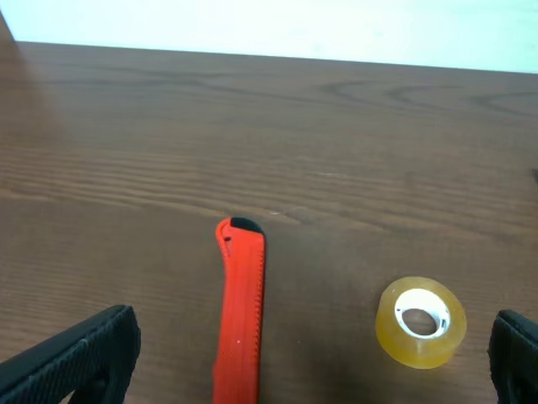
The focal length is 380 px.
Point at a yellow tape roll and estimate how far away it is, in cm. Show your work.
Position in the image: (418, 351)
Edge pixels: (377, 312), (464, 334)
Span in pixels = √((464 − 377)² + (334 − 312)²) = 90 px
True span ≈ 5.3 cm
Distance from the camera = focal length × true span / span in pixels = 380 × 5.3 / 90 = 22.4 cm
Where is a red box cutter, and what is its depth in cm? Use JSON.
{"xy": [240, 235], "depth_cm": 28.3}
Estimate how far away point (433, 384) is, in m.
0.22
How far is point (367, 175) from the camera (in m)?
0.37
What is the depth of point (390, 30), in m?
0.53
